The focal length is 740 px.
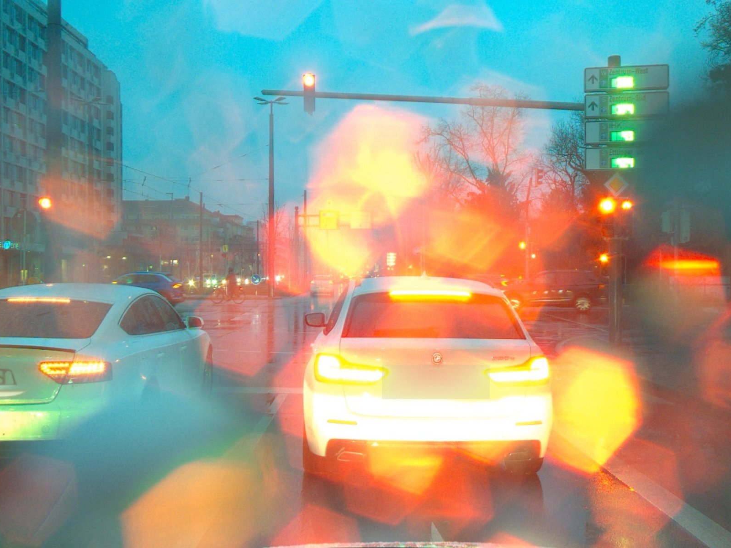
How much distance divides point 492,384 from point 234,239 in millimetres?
45185

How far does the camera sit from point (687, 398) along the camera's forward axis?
941 centimetres

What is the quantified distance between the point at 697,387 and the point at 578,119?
8343mm

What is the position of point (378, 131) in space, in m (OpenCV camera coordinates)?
(1.23, -12.62, 68.52)

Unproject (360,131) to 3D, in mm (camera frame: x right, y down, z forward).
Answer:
(-473, -12627, 68472)

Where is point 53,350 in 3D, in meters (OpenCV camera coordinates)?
(-2.15, 0.50, 5.14)

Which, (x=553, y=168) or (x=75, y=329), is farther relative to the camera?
(x=553, y=168)

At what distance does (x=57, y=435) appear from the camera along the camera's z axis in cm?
508

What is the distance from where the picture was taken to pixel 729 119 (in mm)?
15469

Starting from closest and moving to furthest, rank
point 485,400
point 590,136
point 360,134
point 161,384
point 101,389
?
1. point 485,400
2. point 101,389
3. point 161,384
4. point 590,136
5. point 360,134

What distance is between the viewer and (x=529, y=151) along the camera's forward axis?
1662 cm

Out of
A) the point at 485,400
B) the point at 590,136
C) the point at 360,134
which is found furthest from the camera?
the point at 360,134

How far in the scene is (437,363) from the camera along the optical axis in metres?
4.86

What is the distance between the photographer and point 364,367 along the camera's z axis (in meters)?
4.88

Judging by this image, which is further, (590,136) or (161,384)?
(590,136)

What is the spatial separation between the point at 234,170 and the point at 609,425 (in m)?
45.6

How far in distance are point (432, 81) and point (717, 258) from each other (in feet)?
42.9

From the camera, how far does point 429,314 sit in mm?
4908

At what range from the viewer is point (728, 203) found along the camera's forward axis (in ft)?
51.2

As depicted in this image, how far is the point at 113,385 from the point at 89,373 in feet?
0.59

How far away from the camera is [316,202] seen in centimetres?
6905

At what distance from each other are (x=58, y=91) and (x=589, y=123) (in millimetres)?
12704
